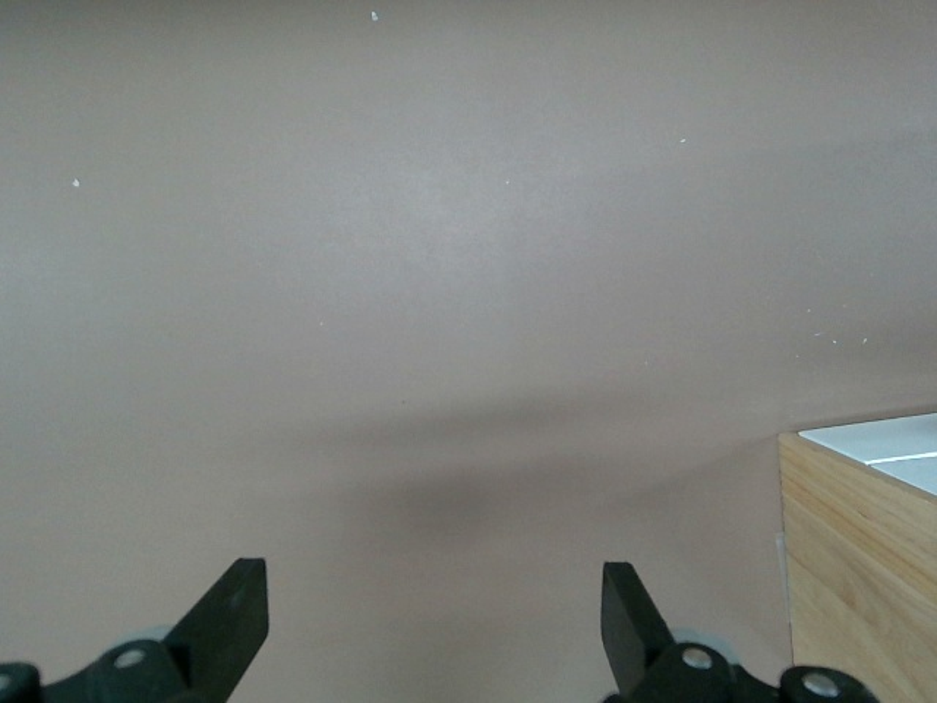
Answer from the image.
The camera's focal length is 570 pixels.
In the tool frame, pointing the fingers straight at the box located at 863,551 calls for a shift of 0.33 m right and 0.12 m down.
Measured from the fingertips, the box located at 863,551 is 0.45 m away.
